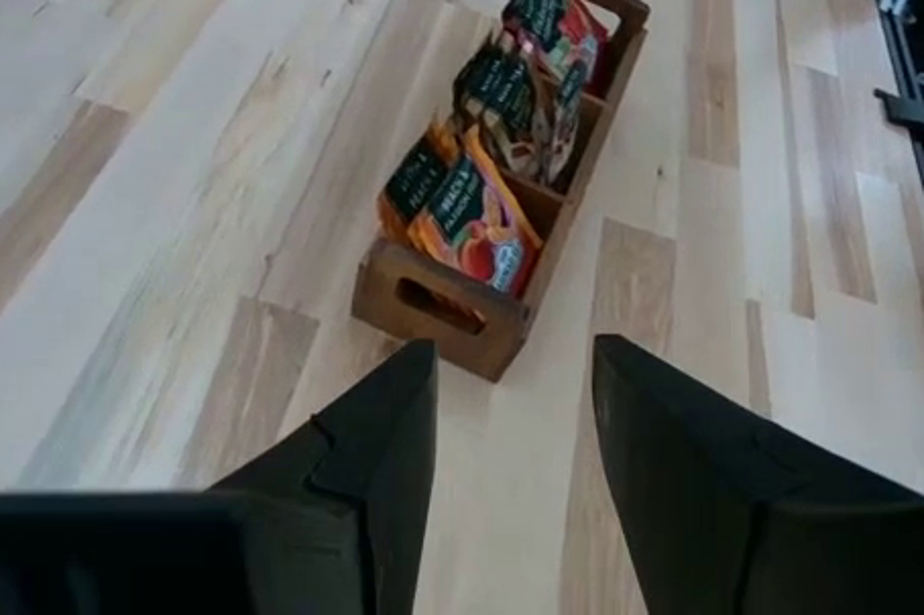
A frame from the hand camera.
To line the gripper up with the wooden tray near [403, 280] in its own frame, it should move 3.5 centimeters to the left and 5.4 centimeters down.
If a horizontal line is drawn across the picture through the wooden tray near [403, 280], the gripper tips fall below it.
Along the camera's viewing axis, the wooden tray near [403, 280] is 28.8 centimeters out.
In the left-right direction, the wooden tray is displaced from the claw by 3.5 centimeters to the left.
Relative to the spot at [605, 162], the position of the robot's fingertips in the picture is lower.
